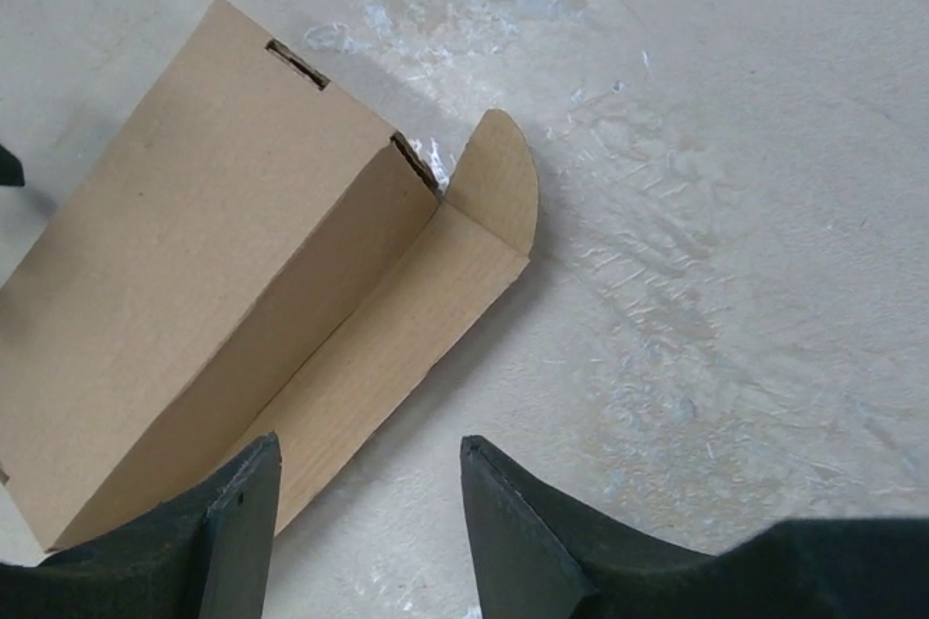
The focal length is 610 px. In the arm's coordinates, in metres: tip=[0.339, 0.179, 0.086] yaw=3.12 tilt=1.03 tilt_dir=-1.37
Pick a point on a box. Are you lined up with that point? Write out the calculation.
Box: pixel (254, 280)
Going straight down, the gripper lands at: (441, 478)
Offset right in the picture ≈ -0.044 m
Offset up in the picture ≈ 0.060 m
Picture right, in the arm's axes = (cos(yaw), sin(yaw)) = (cos(3.12), sin(3.12)) = (-1.000, 0.022)
Picture up, in the arm's axes = (-sin(yaw), cos(yaw)) = (-0.022, -1.000)
Move = offset right × picture right + offset up × picture up = -0.044 × (-1.000, 0.022) + 0.060 × (-0.022, -1.000) = (0.043, -0.061) m
New position = tip + move = (0.339, 0.179) + (0.043, -0.061) = (0.382, 0.118) m
Length of the move = √(0.043² + (-0.061)²) = 0.075 m
Lined up (within 0.02 m)? 0.075 ≥ 0.02, so no
